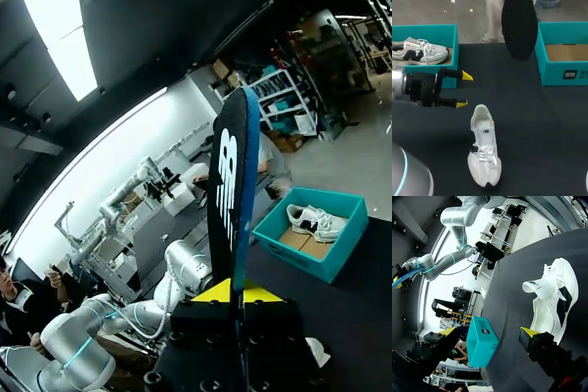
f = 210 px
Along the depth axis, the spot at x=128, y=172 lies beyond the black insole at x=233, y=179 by 4.44 metres.
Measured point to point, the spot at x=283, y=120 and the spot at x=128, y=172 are 3.48 metres apart.
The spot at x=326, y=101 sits 2.65 metres from the camera.
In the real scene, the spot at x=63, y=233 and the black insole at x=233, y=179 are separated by 2.18 metres, point to point.
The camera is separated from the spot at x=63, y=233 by 1.75 metres.
